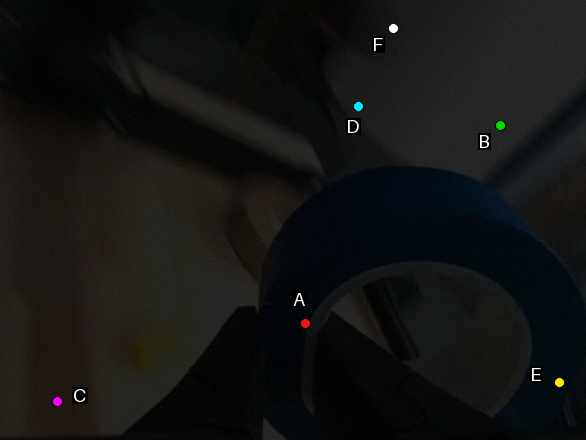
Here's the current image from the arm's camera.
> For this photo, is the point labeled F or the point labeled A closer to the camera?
The point labeled A
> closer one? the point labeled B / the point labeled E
The point labeled E
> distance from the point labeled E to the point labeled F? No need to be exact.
12 inches
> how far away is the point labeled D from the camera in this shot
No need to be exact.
15 inches
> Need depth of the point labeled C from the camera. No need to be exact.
10 inches
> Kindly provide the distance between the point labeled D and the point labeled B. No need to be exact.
4 inches
